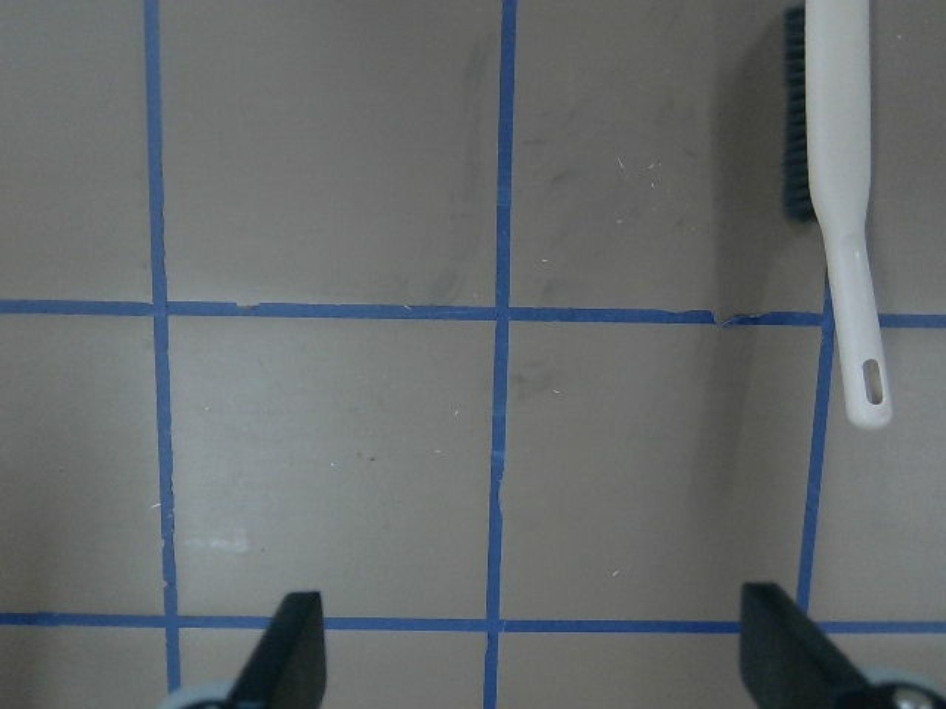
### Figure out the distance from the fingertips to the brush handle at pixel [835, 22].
about 42.6 centimetres

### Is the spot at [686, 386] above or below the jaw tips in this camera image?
above

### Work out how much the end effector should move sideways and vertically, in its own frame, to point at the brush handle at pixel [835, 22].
right 20.7 centimetres; up 23.5 centimetres

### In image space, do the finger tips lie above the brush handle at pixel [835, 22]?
no

